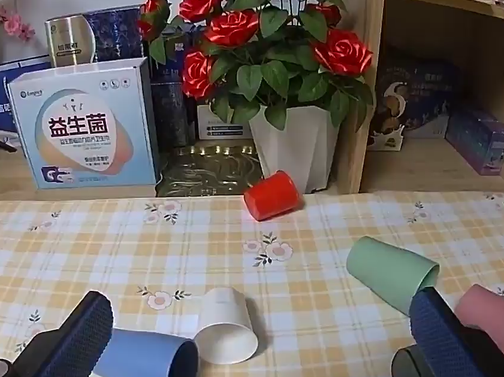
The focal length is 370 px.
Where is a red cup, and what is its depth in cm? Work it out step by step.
Location: (273, 197)
Endpoints: (249, 210), (294, 185)
Apparent size = √((294 - 249)² + (210 - 185)²) = 51 px
Real size ≈ 7.8 cm
Depth = focal length × real size / apparent size = 370 × 7.8 / 51 = 56.6 cm
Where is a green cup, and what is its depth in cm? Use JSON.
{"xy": [389, 270], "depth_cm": 40.0}
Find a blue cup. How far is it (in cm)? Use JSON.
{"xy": [150, 364], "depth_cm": 28.4}
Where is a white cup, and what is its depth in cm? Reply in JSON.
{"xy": [226, 337], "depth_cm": 35.0}
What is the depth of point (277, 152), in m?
0.598
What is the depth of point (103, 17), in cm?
61.3
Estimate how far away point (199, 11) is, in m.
0.440
